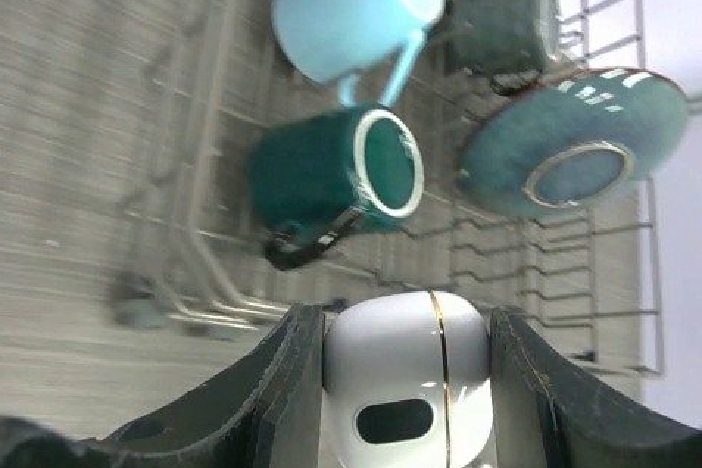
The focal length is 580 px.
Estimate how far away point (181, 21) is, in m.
0.407
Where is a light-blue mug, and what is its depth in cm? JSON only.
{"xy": [365, 5], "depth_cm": 38.4}
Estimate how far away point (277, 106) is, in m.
0.452
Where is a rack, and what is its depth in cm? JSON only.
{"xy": [224, 81], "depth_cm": 42.5}
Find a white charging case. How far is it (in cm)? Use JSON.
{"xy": [408, 390], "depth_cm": 14.1}
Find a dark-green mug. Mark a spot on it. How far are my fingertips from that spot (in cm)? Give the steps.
Where the fingertips would meet: pixel (408, 313), depth ≈ 14.9 cm
Dark-green mug: pixel (336, 174), depth ≈ 34.7 cm
Ahead = object depth - fingertip depth = 34.7 - 14.9 = 19.8 cm
Right of the fingertips ≈ -4.7 cm
Down from the fingertips ≈ -5.9 cm
Total distance = sqrt(ahead^2 + right^2 + down^2) = sqrt(19.8^2 + (-4.7)^2 + (-5.9)^2) = 21.2 cm
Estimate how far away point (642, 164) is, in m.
0.519
